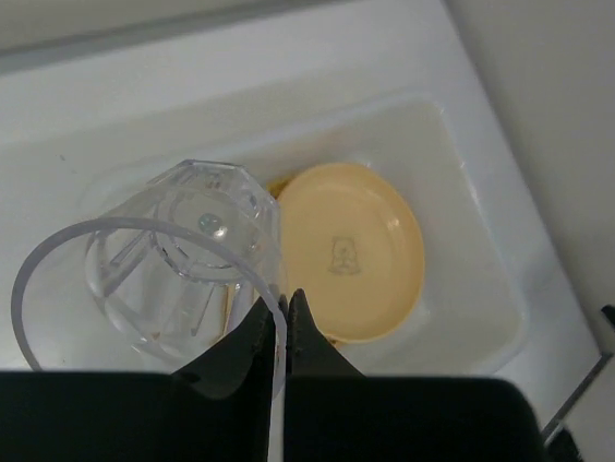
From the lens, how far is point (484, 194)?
67.4cm

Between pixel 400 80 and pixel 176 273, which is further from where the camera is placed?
pixel 400 80

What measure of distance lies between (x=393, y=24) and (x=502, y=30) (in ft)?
0.580

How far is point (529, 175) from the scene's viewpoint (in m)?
0.733

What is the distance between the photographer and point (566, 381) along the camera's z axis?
69.0 centimetres

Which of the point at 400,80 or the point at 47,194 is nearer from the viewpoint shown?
the point at 47,194

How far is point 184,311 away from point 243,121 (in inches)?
13.58

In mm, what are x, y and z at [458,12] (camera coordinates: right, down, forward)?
(248, -358, 715)

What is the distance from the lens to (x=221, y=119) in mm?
486

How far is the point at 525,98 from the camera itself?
2.267ft

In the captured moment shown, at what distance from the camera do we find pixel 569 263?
74.1cm

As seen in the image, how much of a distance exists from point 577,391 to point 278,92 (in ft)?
2.200

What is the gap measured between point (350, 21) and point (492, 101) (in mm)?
286

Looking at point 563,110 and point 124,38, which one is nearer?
point 124,38

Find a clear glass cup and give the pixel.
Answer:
(170, 265)

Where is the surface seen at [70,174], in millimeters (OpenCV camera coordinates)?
(-224, -53, 400)

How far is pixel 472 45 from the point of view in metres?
0.717

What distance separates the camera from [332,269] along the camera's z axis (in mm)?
483
